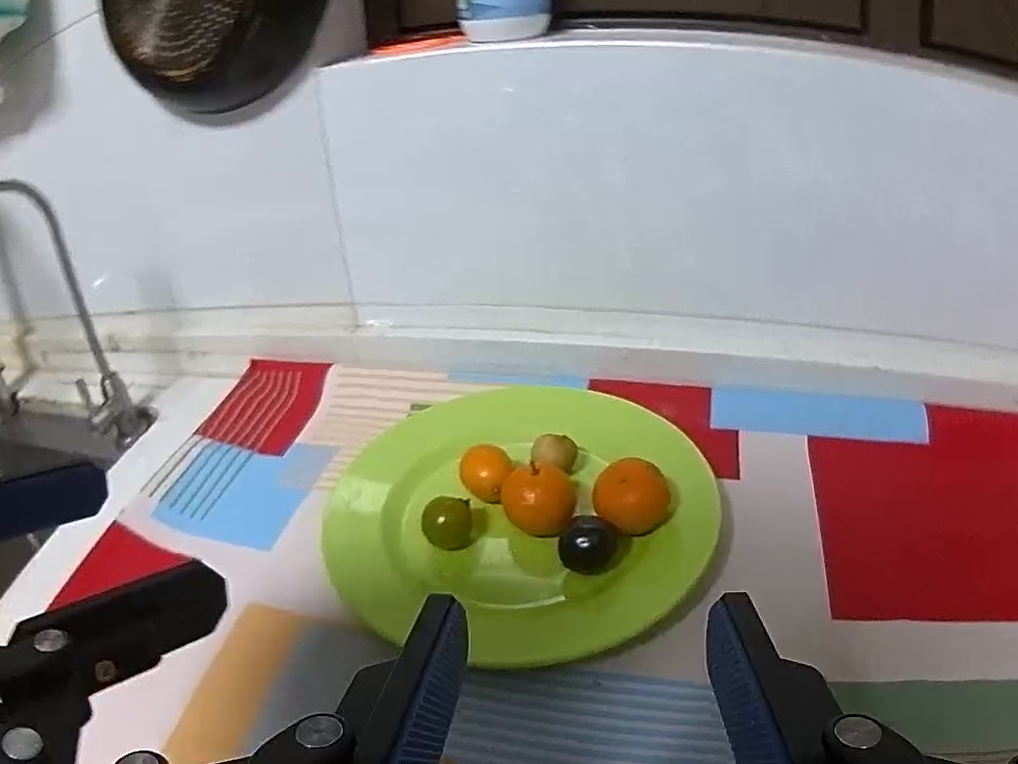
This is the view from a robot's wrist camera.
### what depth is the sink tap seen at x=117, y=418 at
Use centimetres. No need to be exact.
The z-distance from the camera to the sink tap seen at x=117, y=418 is 45 centimetres.

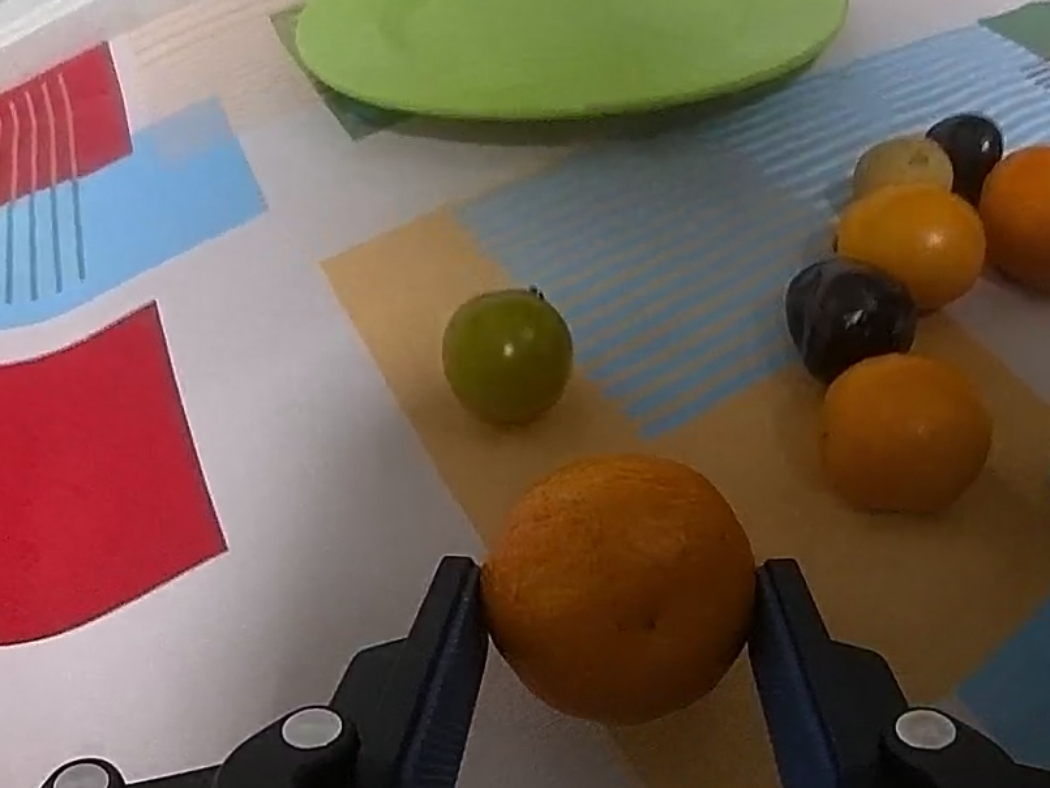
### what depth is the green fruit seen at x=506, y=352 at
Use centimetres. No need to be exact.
The z-distance from the camera to the green fruit seen at x=506, y=352 is 16 centimetres.

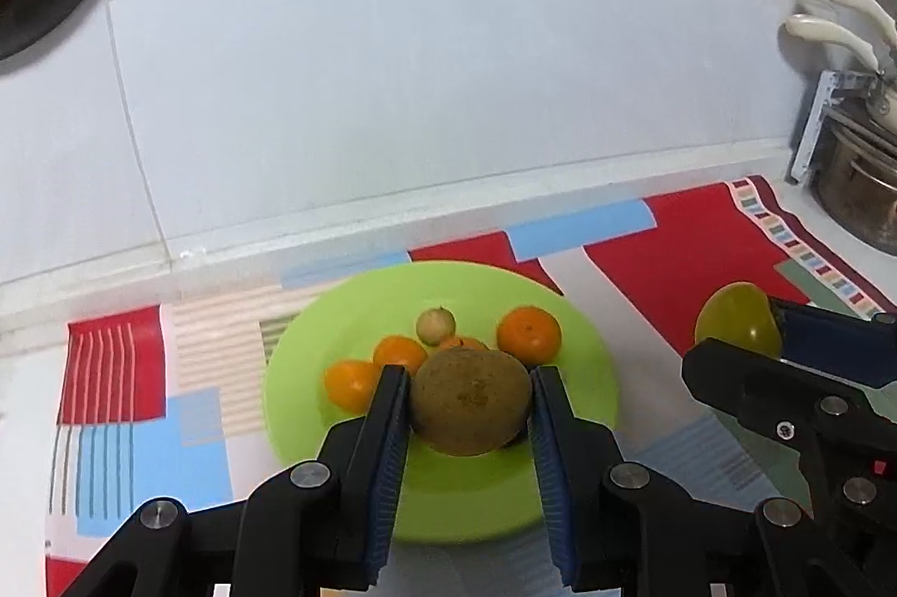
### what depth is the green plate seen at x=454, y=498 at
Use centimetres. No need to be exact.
The z-distance from the camera to the green plate seen at x=454, y=498 is 25 centimetres.

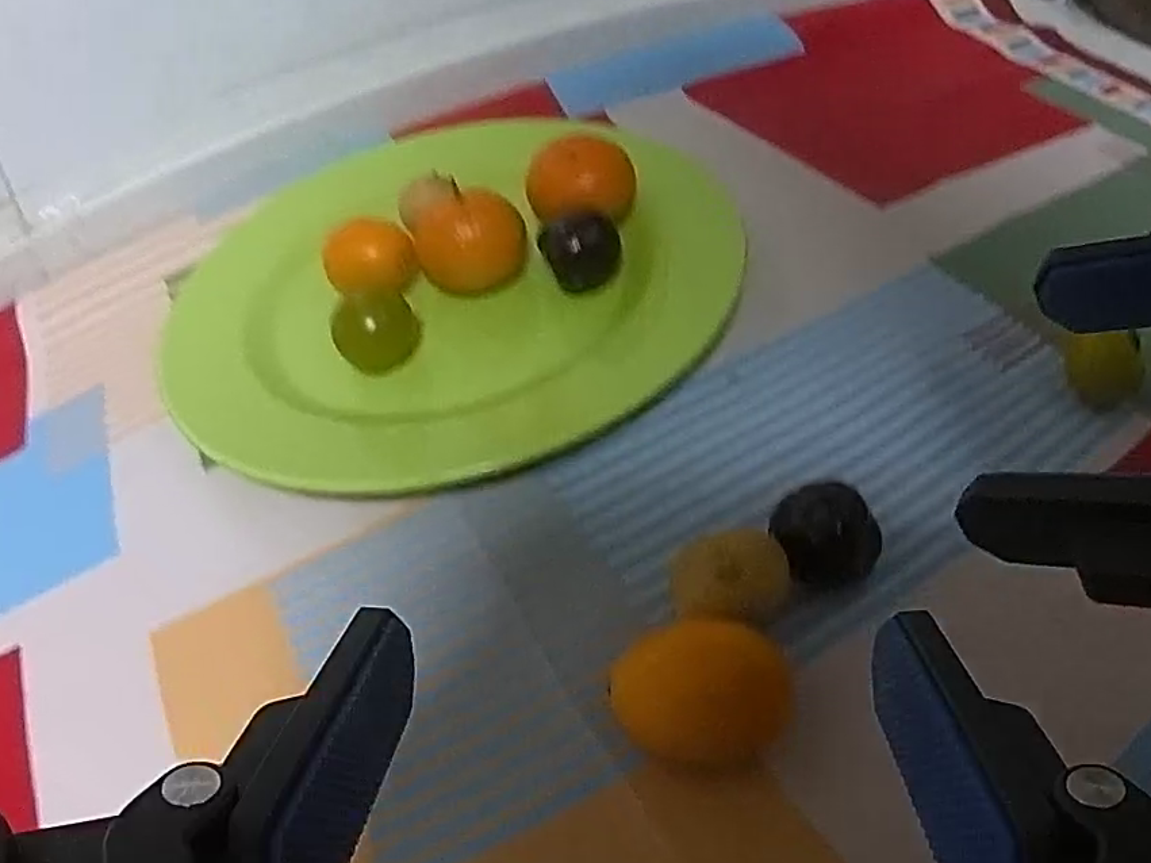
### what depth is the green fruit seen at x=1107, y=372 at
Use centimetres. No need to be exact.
The z-distance from the camera to the green fruit seen at x=1107, y=372 is 23 centimetres.

